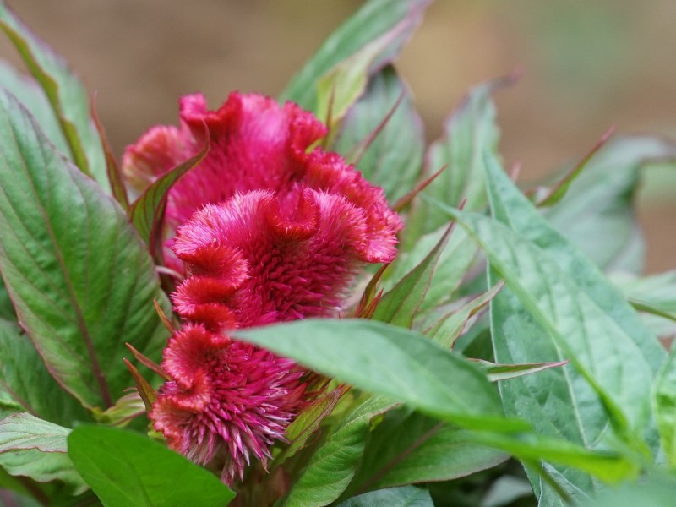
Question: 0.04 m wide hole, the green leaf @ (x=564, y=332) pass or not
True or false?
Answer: true

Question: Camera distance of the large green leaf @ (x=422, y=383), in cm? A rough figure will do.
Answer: It's 21 cm away.

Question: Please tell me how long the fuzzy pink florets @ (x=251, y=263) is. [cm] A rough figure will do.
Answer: I'd put the fuzzy pink florets @ (x=251, y=263) at 8 cm.

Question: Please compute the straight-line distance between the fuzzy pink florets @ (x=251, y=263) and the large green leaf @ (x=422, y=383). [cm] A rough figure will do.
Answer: About 5 cm, straight-line.

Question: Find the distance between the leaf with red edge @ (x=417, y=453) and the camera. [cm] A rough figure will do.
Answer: About 27 cm from the camera.

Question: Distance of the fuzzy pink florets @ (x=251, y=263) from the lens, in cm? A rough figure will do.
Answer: It's about 25 cm away.

